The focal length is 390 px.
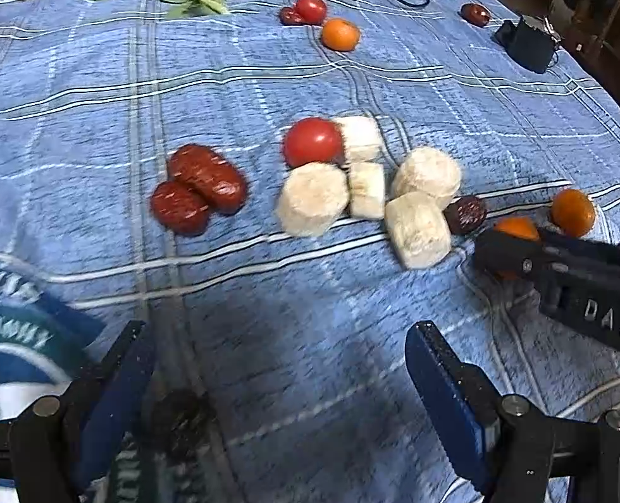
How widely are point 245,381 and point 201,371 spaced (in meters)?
0.018

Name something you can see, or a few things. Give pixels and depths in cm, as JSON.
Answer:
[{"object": "dark date", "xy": [181, 416], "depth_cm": 12.6}, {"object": "black box", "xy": [526, 42], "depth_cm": 36.1}, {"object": "tomato", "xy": [312, 141], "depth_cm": 20.0}]

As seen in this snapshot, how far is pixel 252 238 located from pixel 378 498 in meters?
0.129

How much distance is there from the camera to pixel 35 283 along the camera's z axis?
0.143 m

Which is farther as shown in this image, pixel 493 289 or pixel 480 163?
pixel 480 163

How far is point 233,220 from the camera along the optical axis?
0.619 feet

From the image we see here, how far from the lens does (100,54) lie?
24.3cm

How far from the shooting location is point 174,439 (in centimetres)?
12.5

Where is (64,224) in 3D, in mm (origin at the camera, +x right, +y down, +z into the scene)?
(-124, -12, 169)

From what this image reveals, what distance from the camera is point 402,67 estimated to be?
0.307 metres

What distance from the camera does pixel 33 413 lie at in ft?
0.212

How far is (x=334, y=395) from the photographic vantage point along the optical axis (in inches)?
5.89

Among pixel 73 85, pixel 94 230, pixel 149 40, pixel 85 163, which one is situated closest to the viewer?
pixel 94 230

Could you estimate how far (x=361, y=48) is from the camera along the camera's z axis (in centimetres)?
31.4

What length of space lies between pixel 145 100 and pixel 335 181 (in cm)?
14.5

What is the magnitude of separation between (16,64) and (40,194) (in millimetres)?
168

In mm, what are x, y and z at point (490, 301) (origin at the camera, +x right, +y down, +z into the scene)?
(94, 27, 186)

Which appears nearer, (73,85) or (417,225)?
(417,225)
